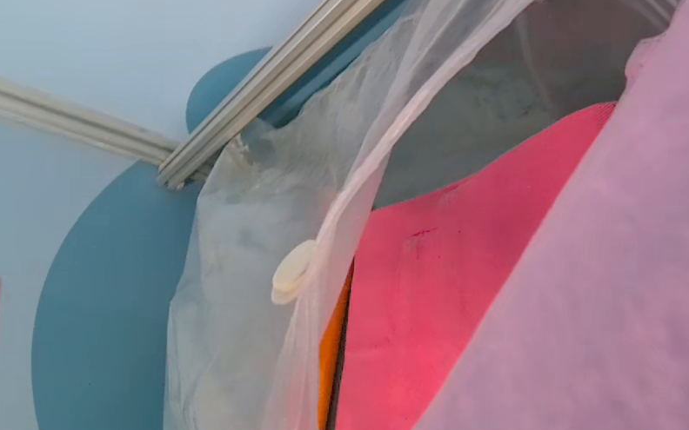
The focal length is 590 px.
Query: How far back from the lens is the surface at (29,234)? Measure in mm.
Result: ~842 millimeters.
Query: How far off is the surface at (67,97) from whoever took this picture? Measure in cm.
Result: ~83.1 centimeters.
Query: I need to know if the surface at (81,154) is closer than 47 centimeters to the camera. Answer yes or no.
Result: No.
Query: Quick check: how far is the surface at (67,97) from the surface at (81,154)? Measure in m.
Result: ~0.081 meters.
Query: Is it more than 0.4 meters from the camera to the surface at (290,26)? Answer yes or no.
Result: Yes.
